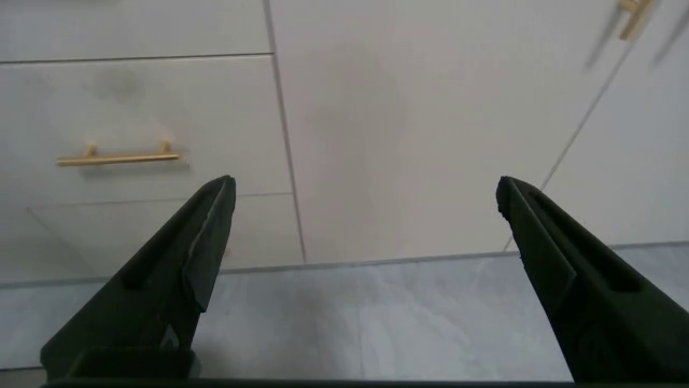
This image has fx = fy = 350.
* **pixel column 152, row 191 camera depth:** 55.2 cm
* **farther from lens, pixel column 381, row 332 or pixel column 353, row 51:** pixel column 381, row 332
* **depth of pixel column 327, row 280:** 81.6 cm
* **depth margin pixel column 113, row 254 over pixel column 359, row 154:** 15.4 cm
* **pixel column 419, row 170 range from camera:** 57.5 cm
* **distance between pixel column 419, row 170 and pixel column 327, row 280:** 37.6 cm
